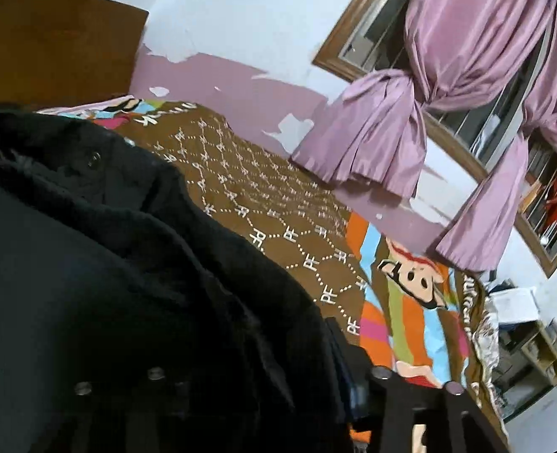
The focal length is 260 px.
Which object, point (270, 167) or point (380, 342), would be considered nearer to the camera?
point (380, 342)

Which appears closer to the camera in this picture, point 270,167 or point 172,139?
point 172,139

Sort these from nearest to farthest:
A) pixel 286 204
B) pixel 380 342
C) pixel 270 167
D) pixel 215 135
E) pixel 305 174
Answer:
pixel 380 342
pixel 286 204
pixel 215 135
pixel 270 167
pixel 305 174

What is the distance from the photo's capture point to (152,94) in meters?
1.079

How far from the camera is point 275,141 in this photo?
41.93 inches

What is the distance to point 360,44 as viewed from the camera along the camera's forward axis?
2.891ft

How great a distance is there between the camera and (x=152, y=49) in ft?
3.188

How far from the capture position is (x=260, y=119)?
1041 mm

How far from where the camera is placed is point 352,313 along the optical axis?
39.1cm

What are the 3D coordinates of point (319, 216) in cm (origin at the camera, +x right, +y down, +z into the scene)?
(9.5, -2.5, 59.8)

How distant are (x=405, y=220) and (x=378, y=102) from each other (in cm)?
52.1

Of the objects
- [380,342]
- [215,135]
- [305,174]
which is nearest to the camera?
[380,342]

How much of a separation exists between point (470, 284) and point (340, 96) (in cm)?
93.2

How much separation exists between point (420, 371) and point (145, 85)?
5.198 feet

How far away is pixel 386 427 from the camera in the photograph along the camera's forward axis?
47mm

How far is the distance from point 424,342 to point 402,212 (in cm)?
61.1

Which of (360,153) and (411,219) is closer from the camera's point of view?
(360,153)

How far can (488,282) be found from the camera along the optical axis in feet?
3.220

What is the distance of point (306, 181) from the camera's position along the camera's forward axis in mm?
933

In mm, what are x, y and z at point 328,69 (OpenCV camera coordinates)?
(206, -642, 899)

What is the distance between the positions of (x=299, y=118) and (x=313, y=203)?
0.451 metres

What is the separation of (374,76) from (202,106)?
664 mm

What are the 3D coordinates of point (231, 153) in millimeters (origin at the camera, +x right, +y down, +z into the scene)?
(-146, -234, 787)
